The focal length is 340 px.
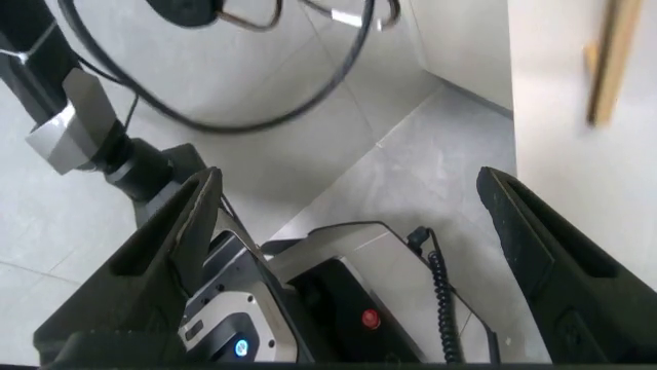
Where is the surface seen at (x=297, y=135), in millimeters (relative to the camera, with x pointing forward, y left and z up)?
(862, 76, 127)

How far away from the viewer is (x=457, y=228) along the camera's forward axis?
77.6 cm

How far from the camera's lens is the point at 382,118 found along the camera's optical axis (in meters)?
0.966

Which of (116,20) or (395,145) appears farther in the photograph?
(395,145)

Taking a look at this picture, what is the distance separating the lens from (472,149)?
85.1 centimetres

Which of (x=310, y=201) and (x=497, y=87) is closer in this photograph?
(x=497, y=87)

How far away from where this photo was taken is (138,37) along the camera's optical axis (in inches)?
22.80

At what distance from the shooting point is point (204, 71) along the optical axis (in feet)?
2.184

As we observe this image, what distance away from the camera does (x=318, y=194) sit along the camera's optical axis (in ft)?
3.389

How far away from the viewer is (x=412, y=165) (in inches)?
35.91

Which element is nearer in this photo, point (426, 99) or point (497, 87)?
point (497, 87)

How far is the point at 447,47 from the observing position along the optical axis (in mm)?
703

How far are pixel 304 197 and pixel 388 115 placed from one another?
34.4cm

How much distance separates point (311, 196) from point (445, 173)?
1.285 feet

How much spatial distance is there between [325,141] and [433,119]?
313mm

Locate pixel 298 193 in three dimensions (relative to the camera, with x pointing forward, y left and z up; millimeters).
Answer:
(996, 85, -26)

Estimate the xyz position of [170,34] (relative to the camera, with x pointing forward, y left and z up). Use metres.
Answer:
(0.598, 0.279, 0.268)

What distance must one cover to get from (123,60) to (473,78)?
0.679m

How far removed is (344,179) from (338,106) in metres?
0.234

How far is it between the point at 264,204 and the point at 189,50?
468 millimetres

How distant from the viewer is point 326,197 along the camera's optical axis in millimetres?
1011
